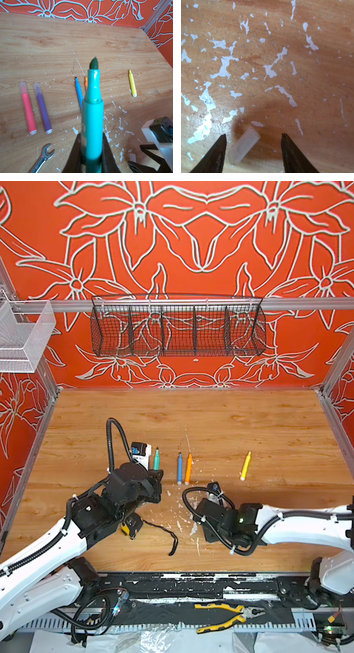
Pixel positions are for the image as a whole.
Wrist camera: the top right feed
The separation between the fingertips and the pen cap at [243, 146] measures 1.8 centimetres.
